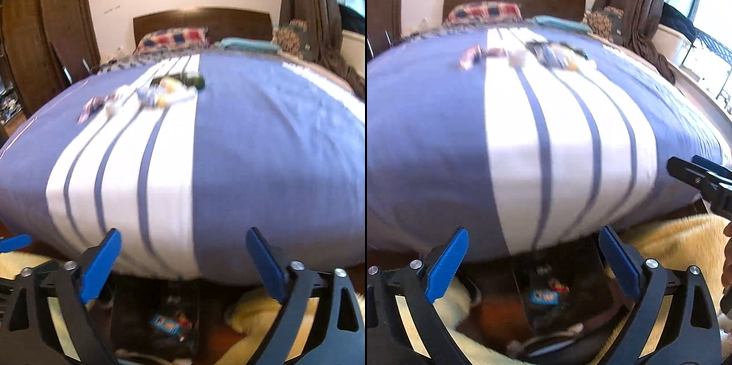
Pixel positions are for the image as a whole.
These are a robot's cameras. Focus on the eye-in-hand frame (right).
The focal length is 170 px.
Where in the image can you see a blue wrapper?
(544, 296)

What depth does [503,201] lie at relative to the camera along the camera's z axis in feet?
0.505

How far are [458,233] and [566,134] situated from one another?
0.120m

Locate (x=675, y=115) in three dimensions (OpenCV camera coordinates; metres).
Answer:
(0.247, -0.126, 0.249)

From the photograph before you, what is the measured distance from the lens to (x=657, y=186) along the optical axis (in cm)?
21.9

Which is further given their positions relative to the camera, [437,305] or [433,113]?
[437,305]

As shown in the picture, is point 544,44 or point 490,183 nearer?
point 490,183

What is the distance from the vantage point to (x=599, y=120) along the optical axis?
0.554 feet

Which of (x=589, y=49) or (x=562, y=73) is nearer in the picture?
(x=562, y=73)

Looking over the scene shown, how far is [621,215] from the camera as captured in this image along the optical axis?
26.5 cm

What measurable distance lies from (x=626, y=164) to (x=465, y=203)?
170 mm

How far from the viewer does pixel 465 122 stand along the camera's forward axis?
132 mm

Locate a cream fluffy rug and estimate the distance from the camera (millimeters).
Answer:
[672, 239], 308 millimeters

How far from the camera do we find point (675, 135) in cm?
21.5

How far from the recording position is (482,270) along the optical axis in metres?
0.454

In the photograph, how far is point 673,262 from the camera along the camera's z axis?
0.253 metres

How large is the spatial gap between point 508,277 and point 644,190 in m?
0.455

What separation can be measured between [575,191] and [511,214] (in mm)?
68

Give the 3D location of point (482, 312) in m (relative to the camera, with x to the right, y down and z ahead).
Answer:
(-0.191, 0.397, 0.384)
